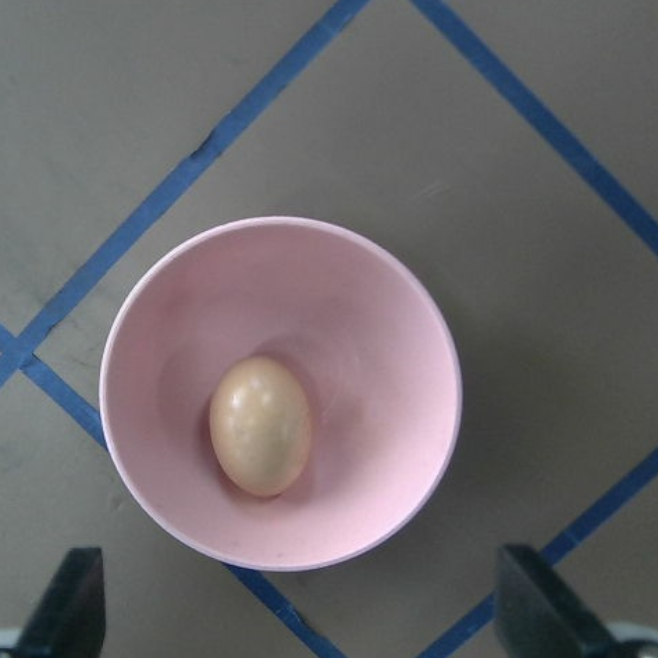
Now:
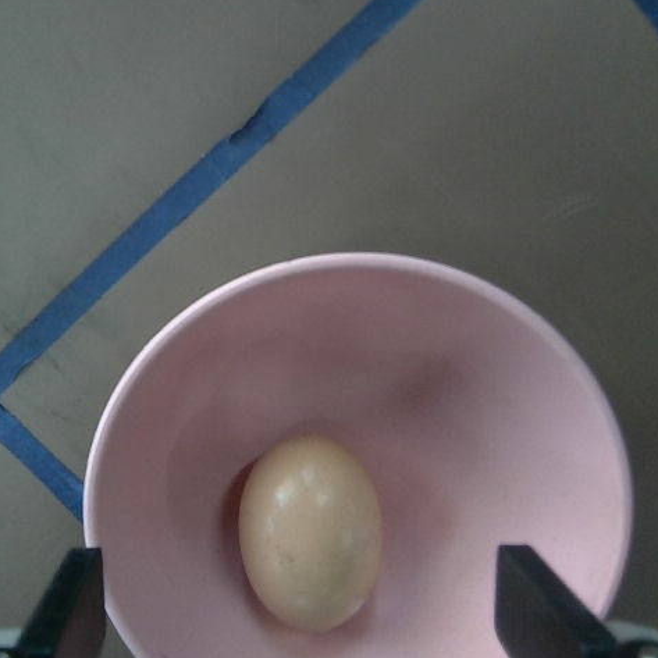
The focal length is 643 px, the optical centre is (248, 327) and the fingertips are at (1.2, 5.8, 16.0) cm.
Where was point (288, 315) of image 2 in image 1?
[230, 269]
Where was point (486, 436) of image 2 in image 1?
[378, 349]
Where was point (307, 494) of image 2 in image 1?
[255, 396]
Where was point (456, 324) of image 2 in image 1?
[343, 265]
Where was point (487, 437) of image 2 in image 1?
[379, 350]
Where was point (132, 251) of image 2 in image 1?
[126, 239]
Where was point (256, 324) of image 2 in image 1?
[209, 277]
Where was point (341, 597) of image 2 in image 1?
[285, 466]
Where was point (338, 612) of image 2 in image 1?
[284, 478]
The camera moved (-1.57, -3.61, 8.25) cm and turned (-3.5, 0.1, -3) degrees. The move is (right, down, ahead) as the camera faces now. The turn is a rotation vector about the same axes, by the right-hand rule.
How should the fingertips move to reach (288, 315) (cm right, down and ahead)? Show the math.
Match in image 1: (230, 269)
Lens distortion: small
Without the rotation = (230, 269) rotated by (3.5, -0.1, 3) degrees = (233, 228)
Shift in y = 228 - 315 = -87 px
Pixels from centre = 228 - 327 = -99 px
Depth = (focal length * move down - pixels from centre * move ahead) / shift = (643 * (-3.61) - (-99) * 8.25) / (-87) = (-2321.23 - (-816.75)) / (-87) = -1504.48 / (-87) = 17.3 cm
Right of the camera = (x - centre x) * depth / focal length = (288 - 248) * 17.3 / 643 = 1.1 cm
Down from the camera = (y - centre y) * depth / focal length = (315 - 327) * 17.3 / 643 = -0.3 cm
From the fingertips = (right, down, depth) - fingertips = (1.1, -0.3, 17.3) - (1.2, 5.8, 16.0) = (-0.1, -6.1, 1.3) cm
Between the fingers? no
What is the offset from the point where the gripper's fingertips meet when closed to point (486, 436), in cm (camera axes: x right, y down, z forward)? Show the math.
Match in image 1: (378, 349)
Lens distortion: small
Without the rotation = (378, 349) rotated by (3.5, -0.1, 3) degrees = (376, 316)
Shift in y = 316 - 436 = -120 px
Pixels from centre = 316 - 327 = -11 px
Depth = (focal length * move down - pixels from centre * move ahead) / shift = (643 * (-3.61) - (-11) * 8.25) / (-120) = (-2321.23 - (-90.75)) / (-120) = -2230.48 / (-120) = 18.6 cm
Right of the camera = (x - centre x) * depth / focal length = (486 - 248) * 18.6 / 643 = 6.9 cm
Down from the camera = (y - centre y) * depth / focal length = (436 - 327) * 18.6 / 643 = 3.2 cm
From the fingertips = (right, down, depth) - fingertips = (6.9, 3.2, 18.6) - (1.2, 5.8, 16.0) = (5.7, -2.6, 2.6) cm
Between the fingers? no
